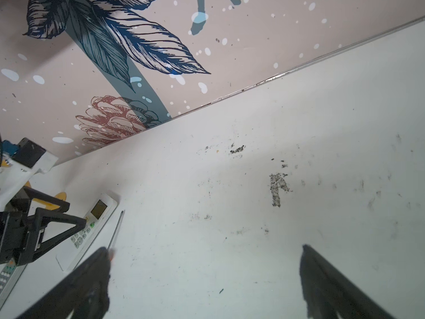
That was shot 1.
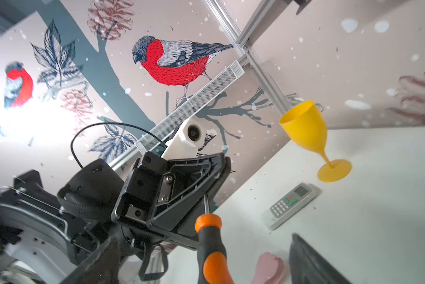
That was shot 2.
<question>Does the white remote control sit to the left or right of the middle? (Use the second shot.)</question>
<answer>Right</answer>
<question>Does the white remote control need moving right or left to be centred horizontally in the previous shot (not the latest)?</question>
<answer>Right</answer>
